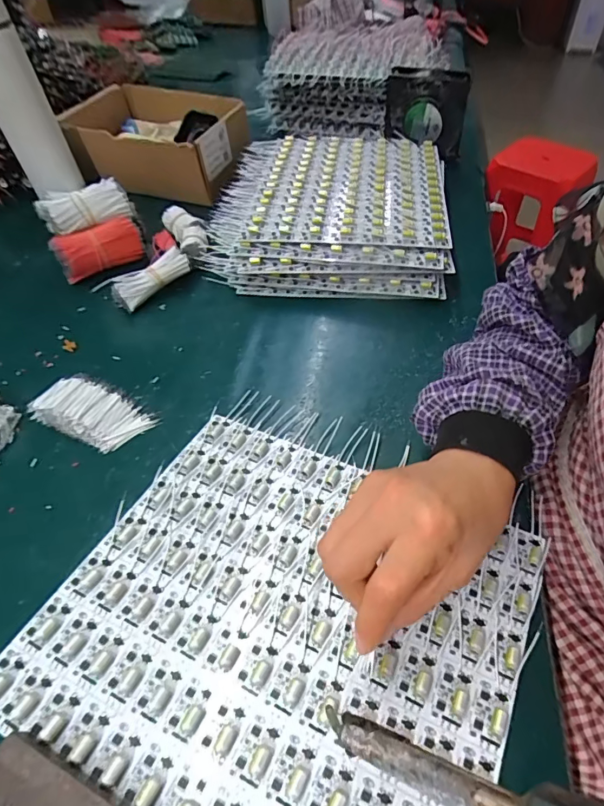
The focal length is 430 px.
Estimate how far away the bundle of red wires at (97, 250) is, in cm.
52.2
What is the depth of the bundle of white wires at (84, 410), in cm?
38.6
